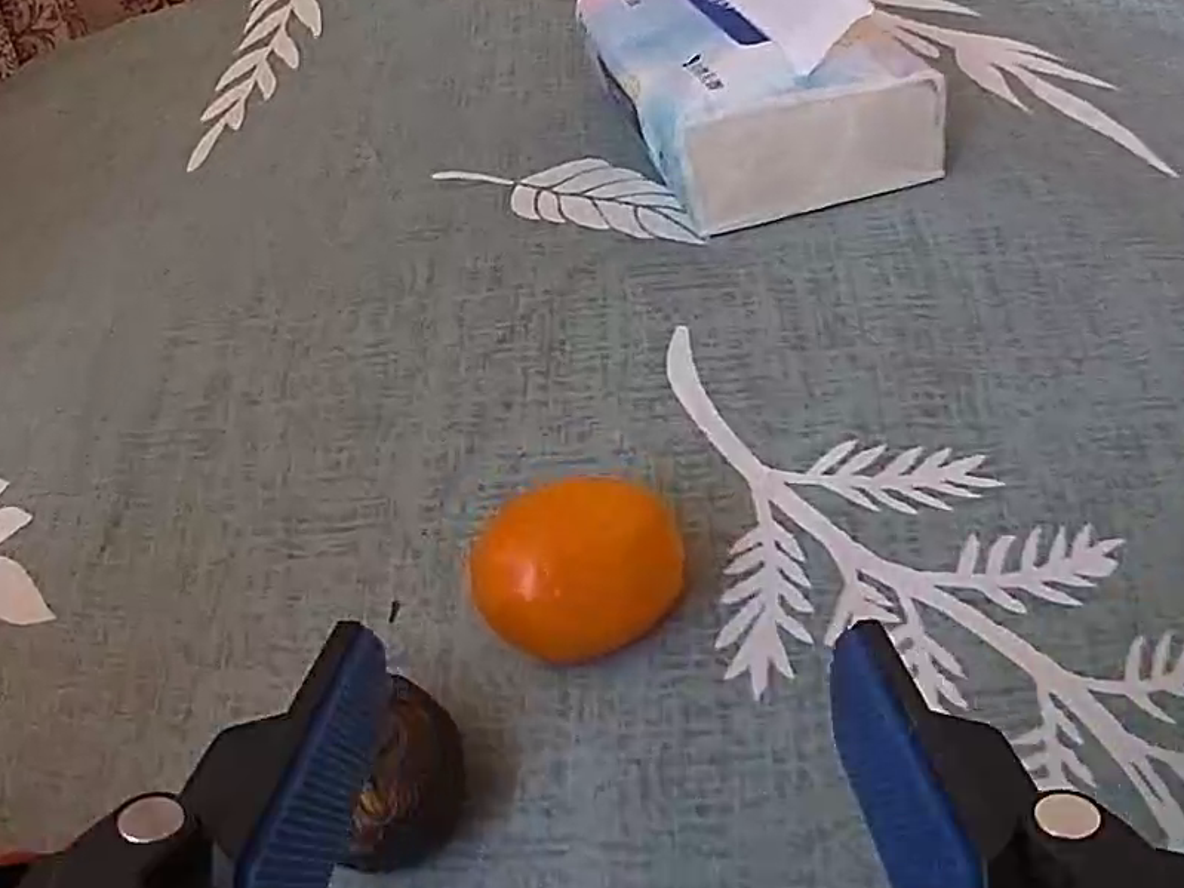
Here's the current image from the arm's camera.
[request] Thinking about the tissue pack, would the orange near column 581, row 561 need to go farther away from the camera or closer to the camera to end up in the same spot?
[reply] farther
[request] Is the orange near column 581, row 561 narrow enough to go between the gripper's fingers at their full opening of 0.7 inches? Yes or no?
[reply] no
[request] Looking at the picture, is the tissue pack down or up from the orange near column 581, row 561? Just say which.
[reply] up
